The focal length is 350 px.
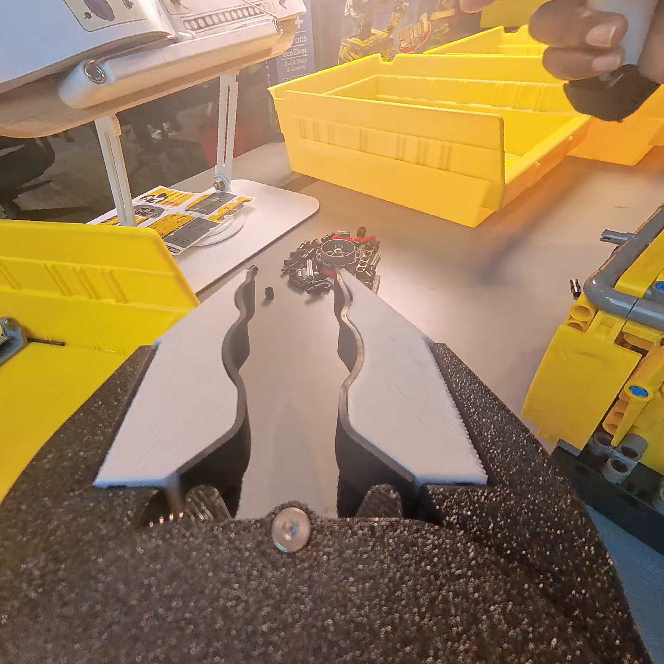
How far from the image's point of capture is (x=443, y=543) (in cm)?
5.4

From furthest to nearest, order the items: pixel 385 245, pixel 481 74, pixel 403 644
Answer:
pixel 481 74
pixel 385 245
pixel 403 644

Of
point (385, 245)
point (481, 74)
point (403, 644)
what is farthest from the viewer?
point (481, 74)

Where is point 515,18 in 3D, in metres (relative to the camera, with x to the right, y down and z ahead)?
(0.385, -0.669, 0.733)

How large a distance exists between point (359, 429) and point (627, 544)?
0.542 ft

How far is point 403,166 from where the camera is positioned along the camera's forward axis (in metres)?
0.343

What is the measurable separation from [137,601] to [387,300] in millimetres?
251

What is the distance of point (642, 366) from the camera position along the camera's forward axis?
127 mm

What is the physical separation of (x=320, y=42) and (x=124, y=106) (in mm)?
404

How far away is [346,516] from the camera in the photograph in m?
0.175

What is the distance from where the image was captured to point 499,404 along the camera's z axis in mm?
82

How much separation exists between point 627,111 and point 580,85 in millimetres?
32

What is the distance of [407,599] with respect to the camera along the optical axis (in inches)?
1.91

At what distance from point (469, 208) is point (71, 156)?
3.361m

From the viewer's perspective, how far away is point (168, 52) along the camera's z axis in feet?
0.679

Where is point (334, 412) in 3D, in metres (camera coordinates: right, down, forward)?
(0.000, 0.047, 0.213)

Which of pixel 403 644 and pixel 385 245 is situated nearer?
pixel 403 644

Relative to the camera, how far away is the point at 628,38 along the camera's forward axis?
19.1 cm

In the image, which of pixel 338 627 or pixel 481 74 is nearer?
pixel 338 627

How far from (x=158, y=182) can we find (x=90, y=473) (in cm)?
235.0

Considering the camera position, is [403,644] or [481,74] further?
[481,74]

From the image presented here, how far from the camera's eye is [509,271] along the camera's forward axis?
296mm

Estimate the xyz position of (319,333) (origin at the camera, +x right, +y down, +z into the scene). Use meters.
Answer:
(-0.010, 0.000, 0.258)
